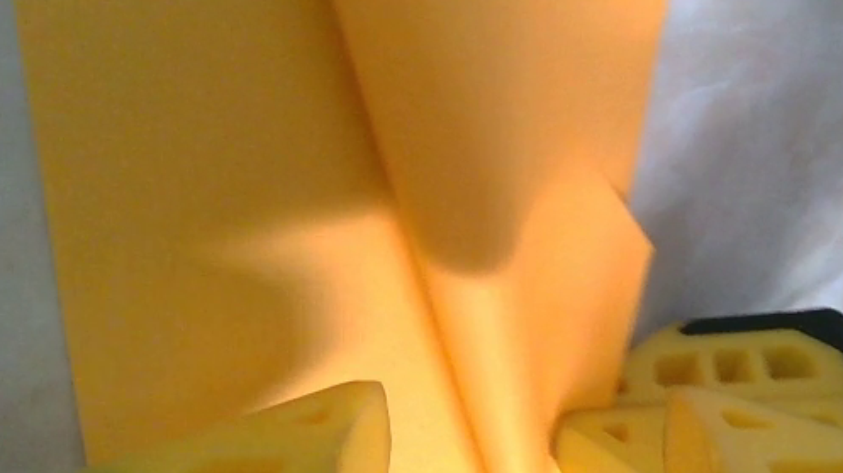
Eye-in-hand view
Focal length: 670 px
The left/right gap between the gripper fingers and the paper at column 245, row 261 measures 37 mm to the left.
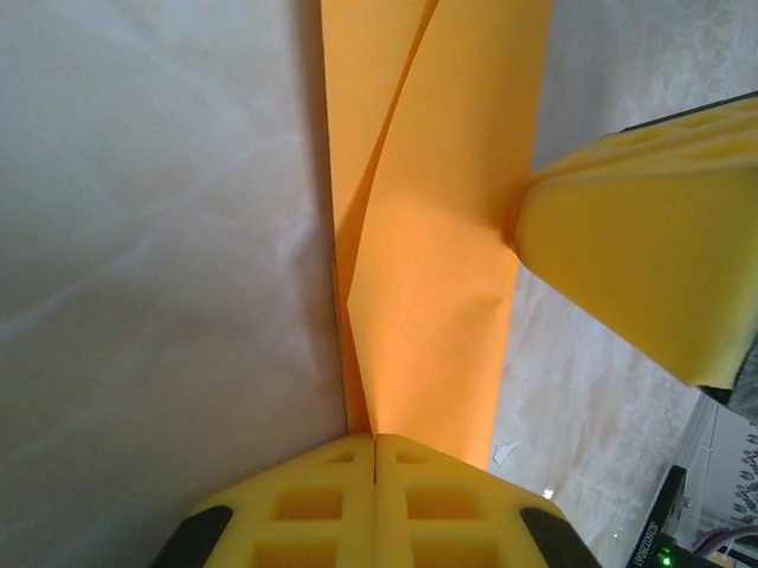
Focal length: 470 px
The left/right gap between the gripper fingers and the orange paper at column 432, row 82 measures 11 mm to the right.
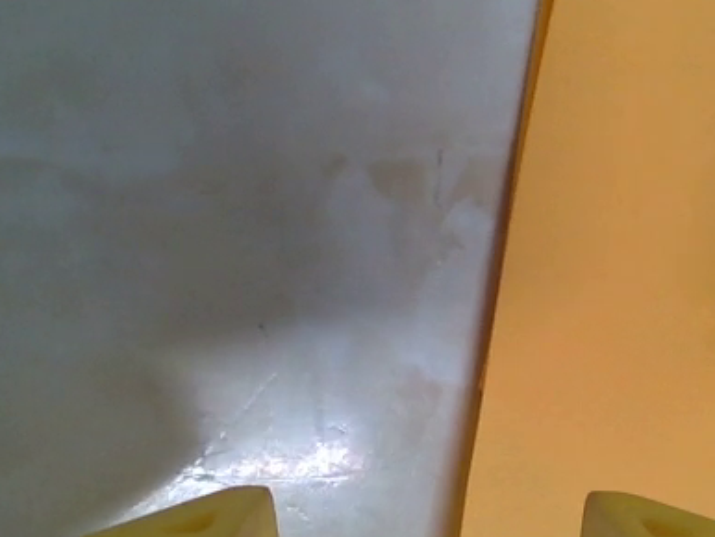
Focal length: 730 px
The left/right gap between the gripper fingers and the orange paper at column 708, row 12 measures 55 mm to the right.
